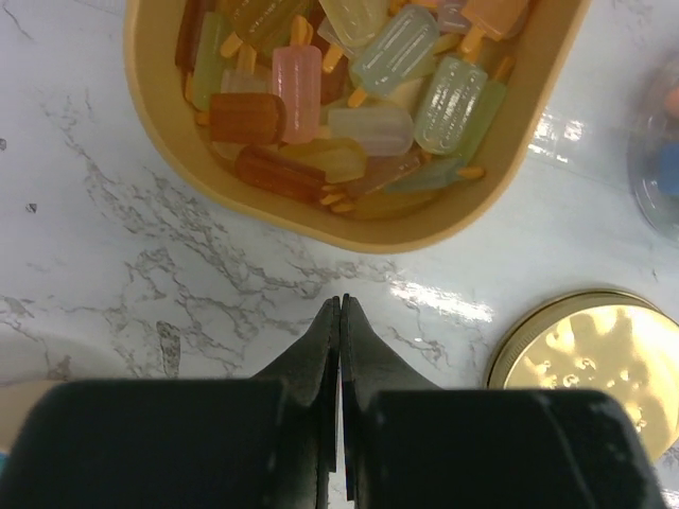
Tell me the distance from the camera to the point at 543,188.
around 153 millimetres
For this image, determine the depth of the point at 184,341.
around 163 millimetres
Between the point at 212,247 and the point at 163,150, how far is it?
around 58 millimetres
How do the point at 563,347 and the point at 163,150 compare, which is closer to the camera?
the point at 163,150
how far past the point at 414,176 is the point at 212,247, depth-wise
around 27 millimetres
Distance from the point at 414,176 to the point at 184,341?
around 108 millimetres
